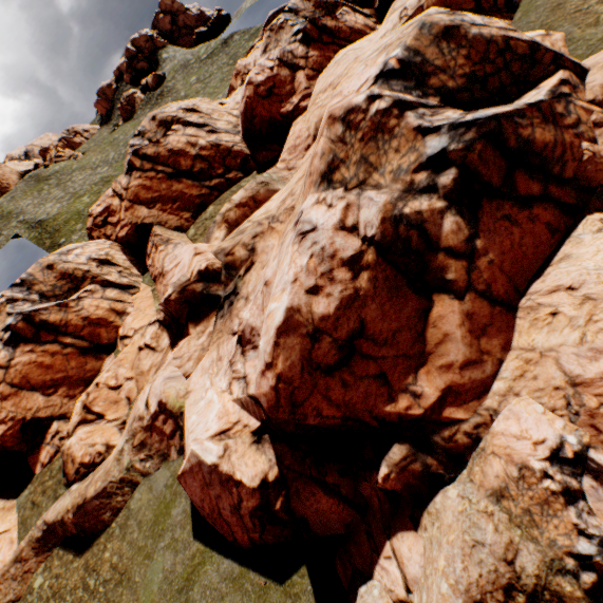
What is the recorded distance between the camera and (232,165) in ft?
91.0

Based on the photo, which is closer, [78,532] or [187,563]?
[187,563]

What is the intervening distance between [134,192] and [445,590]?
31.8 meters

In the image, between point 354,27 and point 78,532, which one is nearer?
point 78,532

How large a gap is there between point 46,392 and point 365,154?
78.9ft

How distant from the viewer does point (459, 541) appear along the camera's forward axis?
7.04 m

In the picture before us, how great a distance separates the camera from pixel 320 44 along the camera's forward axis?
26567mm

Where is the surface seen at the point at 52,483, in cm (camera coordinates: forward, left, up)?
(1978, 1395, -1017)

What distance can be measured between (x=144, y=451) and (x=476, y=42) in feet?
68.0

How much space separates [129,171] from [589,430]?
111 ft

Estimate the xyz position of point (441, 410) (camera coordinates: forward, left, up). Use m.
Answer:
(8.33, -3.50, -2.69)

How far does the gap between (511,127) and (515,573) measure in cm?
993

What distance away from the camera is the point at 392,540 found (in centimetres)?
858

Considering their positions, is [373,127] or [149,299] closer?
[373,127]

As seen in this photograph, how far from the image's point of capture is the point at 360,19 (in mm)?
28312

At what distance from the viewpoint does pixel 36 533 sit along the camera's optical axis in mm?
17237

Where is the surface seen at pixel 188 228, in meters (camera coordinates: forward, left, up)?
(28.18, 9.29, 6.07)

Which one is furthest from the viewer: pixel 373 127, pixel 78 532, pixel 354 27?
pixel 354 27

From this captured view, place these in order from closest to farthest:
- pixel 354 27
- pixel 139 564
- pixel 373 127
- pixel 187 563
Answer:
1. pixel 373 127
2. pixel 187 563
3. pixel 139 564
4. pixel 354 27

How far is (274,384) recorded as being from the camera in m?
8.73

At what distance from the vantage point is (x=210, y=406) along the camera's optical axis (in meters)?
13.3

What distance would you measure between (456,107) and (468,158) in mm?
3098

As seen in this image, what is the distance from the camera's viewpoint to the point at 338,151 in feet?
35.4
